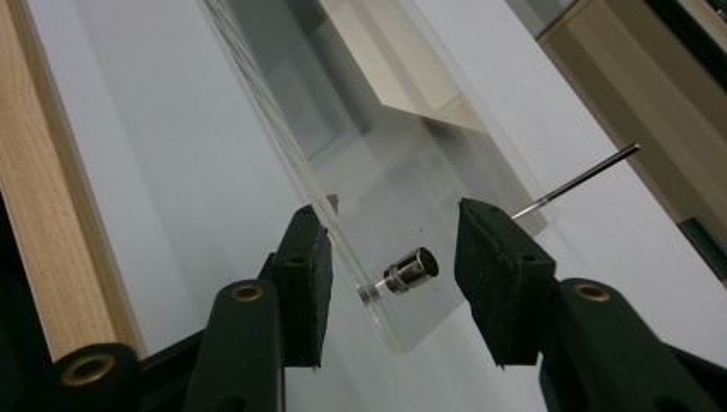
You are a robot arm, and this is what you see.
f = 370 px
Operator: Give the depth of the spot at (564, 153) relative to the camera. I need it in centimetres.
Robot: 34 centimetres
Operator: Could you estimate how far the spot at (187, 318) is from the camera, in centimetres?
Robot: 12 centimetres
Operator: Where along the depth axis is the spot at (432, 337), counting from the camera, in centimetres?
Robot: 17 centimetres
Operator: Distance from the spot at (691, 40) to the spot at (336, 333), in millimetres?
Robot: 1132 millimetres
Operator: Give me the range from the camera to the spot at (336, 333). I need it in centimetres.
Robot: 14 centimetres
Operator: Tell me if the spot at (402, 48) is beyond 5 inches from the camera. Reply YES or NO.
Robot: YES
